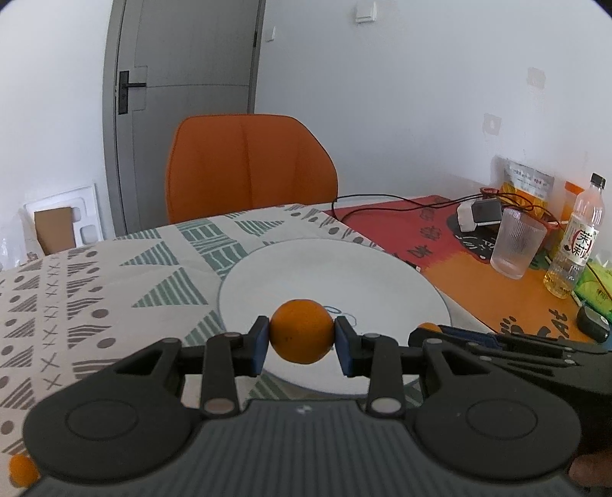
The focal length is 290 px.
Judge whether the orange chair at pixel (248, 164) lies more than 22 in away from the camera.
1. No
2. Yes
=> 2
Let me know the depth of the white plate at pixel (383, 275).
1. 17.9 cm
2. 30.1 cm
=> 2
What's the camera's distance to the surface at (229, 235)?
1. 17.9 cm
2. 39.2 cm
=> 2
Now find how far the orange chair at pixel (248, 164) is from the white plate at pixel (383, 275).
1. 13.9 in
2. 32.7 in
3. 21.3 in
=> 3
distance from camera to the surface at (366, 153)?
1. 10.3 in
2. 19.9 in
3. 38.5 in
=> 3
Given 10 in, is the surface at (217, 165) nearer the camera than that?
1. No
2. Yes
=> 1
